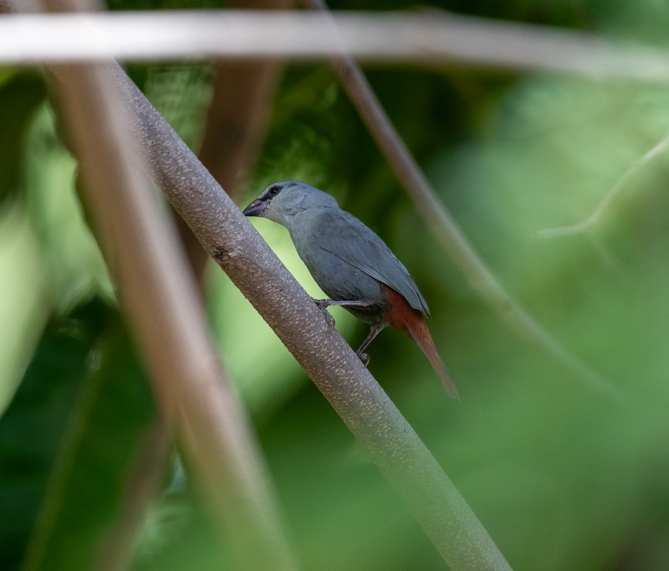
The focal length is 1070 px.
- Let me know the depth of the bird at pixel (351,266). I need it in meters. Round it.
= 0.37
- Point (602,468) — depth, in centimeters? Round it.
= 20
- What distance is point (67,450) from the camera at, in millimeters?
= 501
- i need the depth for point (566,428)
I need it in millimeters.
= 211
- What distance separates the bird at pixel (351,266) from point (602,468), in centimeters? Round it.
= 18
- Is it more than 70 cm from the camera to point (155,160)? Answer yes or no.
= No
